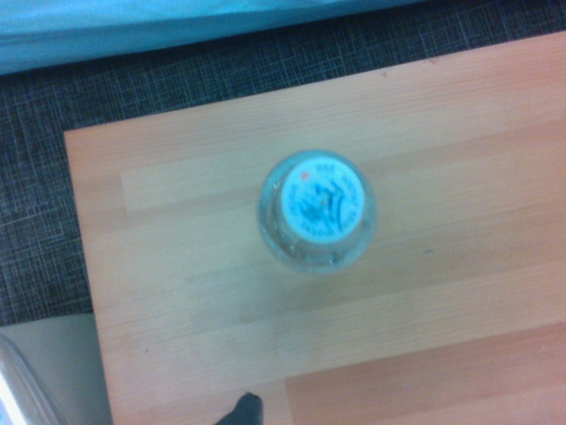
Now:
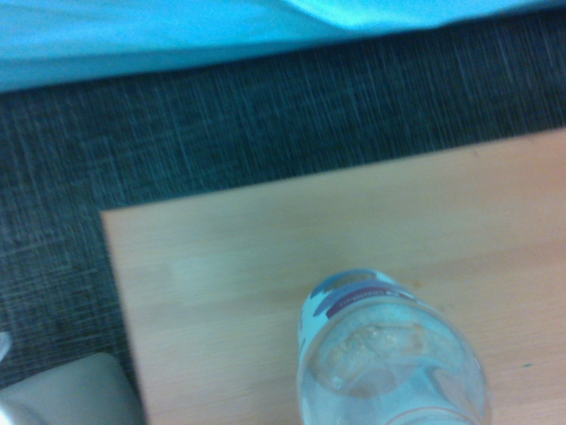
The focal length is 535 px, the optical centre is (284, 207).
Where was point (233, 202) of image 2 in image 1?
[174, 118]
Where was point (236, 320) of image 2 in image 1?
[177, 221]
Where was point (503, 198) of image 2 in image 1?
[406, 114]
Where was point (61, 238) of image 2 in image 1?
[55, 209]
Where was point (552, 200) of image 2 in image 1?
[448, 115]
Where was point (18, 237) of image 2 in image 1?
[15, 209]
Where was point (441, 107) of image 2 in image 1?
hidden
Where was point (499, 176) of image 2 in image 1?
[402, 94]
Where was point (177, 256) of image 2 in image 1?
[126, 165]
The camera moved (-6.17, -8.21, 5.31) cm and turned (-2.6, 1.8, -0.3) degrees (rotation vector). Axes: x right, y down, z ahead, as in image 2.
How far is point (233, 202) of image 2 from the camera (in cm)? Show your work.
In image 1: (174, 118)
Lens distortion: small
With the camera's turn undone = (174, 118) rotated by (2.6, -1.8, 0.3) degrees = (156, 91)
Parallax in y = 91 - 202 = -111 px
Pixels from centre = 91 - 207 = -116 px
Depth = (focal length · move down - pixels from centre · move ahead) / parallax = (535 · (-8.21) - (-116) · 5.31) / (-111) = (-4392.35 - (-615.96)) / (-111) = -3776.39 / (-111) = 34.0 cm
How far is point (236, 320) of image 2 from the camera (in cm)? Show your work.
In image 1: (177, 221)
Lens distortion: small
With the camera's turn undone = (177, 221) rotated by (2.6, -1.8, 0.3) degrees = (159, 196)
Parallax in y = 196 - 320 = -124 px
Pixels from centre = 196 - 207 = -11 px
Depth = (focal length · move down - pixels from centre · move ahead) / parallax = (535 · (-8.21) - (-11) · 5.31) / (-124) = (-4392.35 - (-58.41)) / (-124) = -4333.94 / (-124) = 35.0 cm
